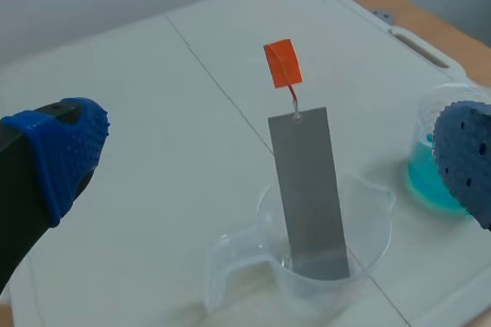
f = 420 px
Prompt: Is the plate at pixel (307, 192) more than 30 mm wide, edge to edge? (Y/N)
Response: Y

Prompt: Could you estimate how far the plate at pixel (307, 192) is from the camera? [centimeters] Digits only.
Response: 32

